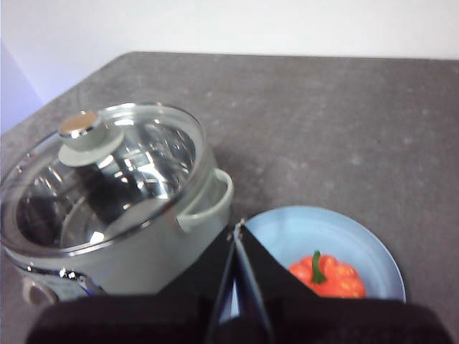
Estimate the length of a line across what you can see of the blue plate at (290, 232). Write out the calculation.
Actual size: about 17.1 cm
Edges: (250, 219), (399, 271)
Size in the image = sqrt((399 - 250)^2 + (271 - 219)^2) = 158 px
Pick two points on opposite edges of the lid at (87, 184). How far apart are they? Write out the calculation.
Actual size: about 23.3 cm
Edges: (5, 244), (187, 113)
Size in the image = sqrt((187 - 5)^2 + (244 - 113)^2) = 224 px
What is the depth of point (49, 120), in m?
0.78
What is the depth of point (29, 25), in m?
1.17
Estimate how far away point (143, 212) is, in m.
0.47
